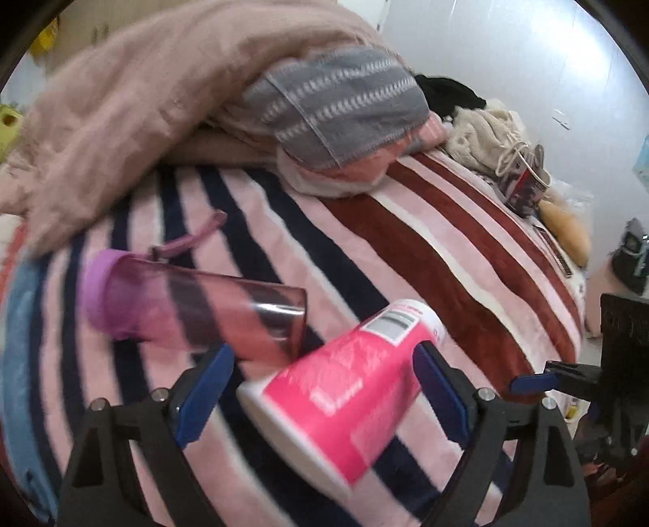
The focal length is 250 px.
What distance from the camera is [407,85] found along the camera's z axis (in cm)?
26.2

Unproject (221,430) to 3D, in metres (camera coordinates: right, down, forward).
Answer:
(-0.067, 0.104, 0.131)

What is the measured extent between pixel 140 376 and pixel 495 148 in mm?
798

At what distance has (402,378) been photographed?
0.120m

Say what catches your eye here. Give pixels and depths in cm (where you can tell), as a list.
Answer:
- striped blanket [426,251]: 27.1 cm
- mug [523,187]: 39.2 cm
- pink paper cup [345,385]: 10.3 cm
- clear pink bottle [195,312]

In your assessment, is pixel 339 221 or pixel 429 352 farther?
pixel 339 221

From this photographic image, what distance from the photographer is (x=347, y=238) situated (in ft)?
0.872

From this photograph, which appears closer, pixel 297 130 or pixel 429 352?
pixel 429 352

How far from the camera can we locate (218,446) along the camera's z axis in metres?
0.123

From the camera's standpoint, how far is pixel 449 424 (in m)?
0.071

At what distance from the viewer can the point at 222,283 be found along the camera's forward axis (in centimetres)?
15.3

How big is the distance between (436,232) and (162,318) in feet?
1.032

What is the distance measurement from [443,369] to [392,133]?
296mm

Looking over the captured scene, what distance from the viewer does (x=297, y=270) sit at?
0.229 metres

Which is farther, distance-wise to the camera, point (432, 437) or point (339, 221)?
point (339, 221)

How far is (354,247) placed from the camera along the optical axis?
0.843 feet

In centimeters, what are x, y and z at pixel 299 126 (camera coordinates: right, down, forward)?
(-2.8, -17.6, 25.8)

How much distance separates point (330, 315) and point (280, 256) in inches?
3.06
